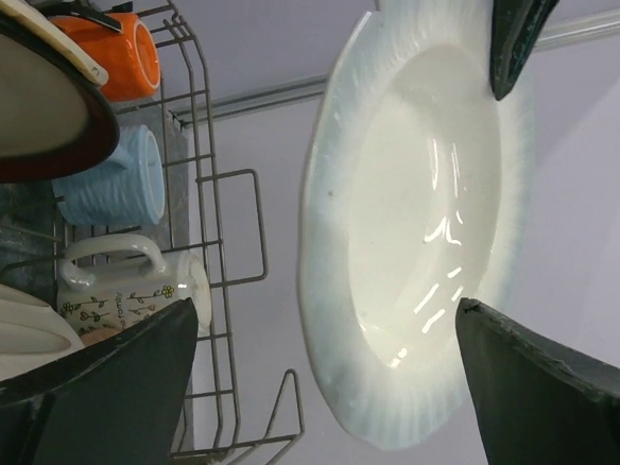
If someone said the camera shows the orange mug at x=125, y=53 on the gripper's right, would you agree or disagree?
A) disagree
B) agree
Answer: A
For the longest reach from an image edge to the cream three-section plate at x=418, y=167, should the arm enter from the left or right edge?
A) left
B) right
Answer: A
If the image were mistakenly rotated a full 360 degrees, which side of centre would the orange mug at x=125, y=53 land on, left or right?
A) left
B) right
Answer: A
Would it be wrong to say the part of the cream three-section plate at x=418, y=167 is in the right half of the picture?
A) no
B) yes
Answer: A
